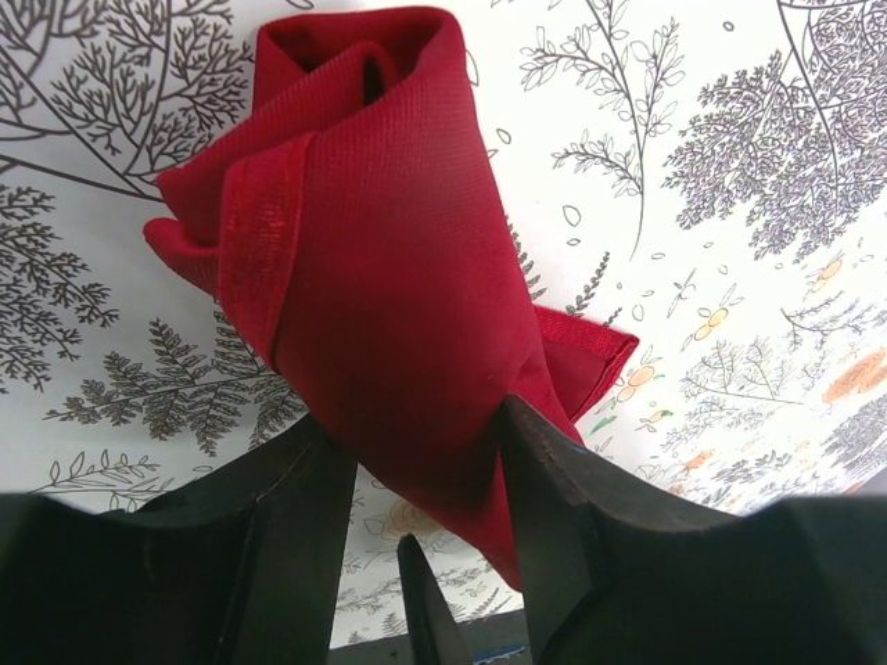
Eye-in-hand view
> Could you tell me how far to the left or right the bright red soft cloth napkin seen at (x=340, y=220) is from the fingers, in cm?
1.2 left
